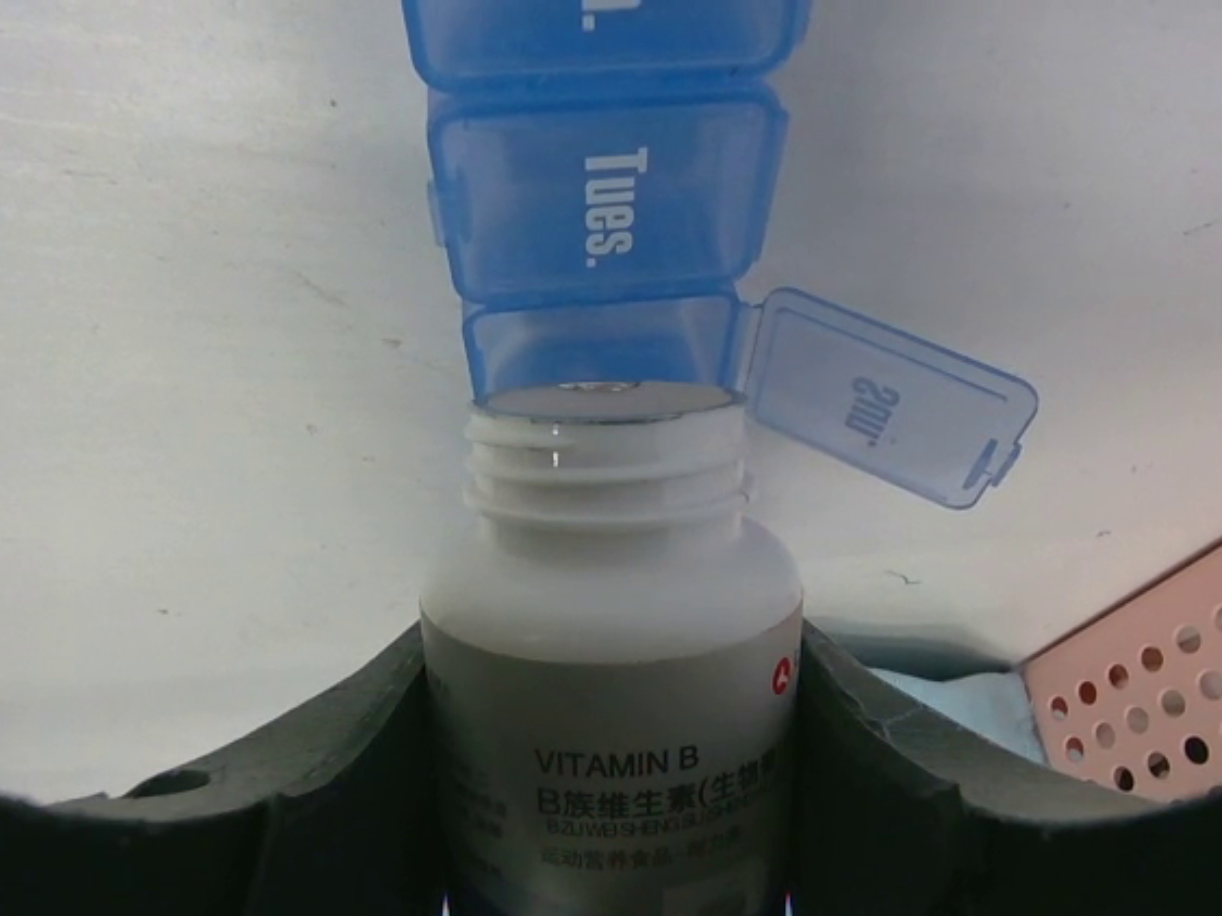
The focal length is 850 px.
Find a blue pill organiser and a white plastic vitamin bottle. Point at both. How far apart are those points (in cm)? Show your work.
Blue pill organiser: at (472, 44), depth ≈ 8.0 cm
White plastic vitamin bottle: at (613, 619), depth ≈ 9.5 cm
Difference across the image ≈ 5.8 cm
Depth difference = 9.5 - 8.0 = 1.5 cm
Straight-line distance = √(difference across the image² + depth difference²) = √(5.8² + 1.5²) = 6.0 cm
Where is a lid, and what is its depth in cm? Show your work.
Position in the image: (597, 200)
Opposite edges: (434, 206), (774, 189)
Size in pixels = √((774 - 434)² + (206 - 189)²) = 340 px
Physical size ≈ 4.0 cm
Distance = focal length · physical size / size in pixels = 850 · 4.0 / 340 = 10.0 cm
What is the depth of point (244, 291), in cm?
12.7
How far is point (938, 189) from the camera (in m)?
0.131
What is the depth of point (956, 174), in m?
0.129
